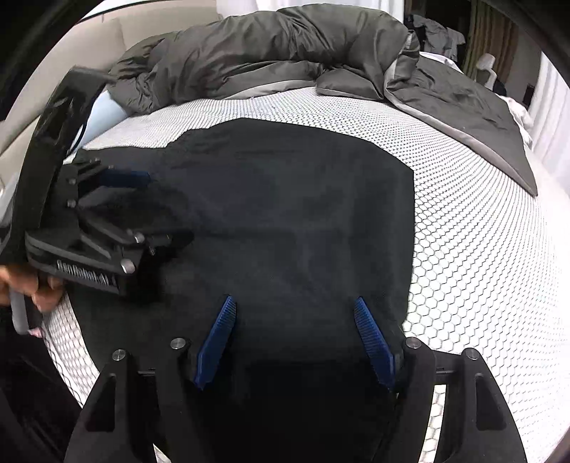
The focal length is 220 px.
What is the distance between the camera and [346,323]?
0.126 m

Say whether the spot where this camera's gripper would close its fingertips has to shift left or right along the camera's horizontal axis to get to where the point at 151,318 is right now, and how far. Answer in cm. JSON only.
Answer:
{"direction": "left", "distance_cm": 9.4}

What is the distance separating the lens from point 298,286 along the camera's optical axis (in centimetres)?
14.4

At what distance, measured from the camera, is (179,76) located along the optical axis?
0.451 metres

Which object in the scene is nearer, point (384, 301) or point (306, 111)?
point (384, 301)

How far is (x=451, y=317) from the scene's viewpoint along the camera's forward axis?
115 mm

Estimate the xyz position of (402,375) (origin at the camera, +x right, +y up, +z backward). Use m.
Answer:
(0.040, -0.048, -0.061)

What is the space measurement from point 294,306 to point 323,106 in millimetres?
463

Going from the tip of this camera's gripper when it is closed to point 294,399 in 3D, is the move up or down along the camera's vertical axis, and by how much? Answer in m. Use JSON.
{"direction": "down", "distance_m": 0.053}

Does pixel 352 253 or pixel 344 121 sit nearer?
pixel 352 253

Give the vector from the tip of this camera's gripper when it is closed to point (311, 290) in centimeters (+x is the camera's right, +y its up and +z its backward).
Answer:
(1.3, 0.5, -1.3)

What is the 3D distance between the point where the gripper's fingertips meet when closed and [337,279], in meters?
0.036

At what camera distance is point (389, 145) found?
0.299 m

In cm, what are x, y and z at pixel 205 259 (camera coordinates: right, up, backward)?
(-6.4, -1.3, -15.5)

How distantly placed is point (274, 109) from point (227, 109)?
0.398 ft

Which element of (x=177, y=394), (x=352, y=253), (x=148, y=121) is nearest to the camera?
(x=177, y=394)

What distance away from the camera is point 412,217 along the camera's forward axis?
16.8 centimetres

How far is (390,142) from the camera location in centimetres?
30.6

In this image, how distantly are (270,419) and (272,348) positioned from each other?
4.4 cm

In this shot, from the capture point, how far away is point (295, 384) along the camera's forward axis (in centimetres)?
10.7

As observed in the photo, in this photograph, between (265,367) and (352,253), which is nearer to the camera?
(265,367)

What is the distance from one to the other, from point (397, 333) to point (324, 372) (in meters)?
0.052

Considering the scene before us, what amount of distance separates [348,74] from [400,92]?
15.7 cm

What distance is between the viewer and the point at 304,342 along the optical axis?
0.122 metres

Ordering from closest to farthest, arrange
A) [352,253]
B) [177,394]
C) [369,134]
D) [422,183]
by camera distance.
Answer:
[177,394]
[352,253]
[422,183]
[369,134]

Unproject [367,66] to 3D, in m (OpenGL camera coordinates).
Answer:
(0.218, 0.505, -0.443)
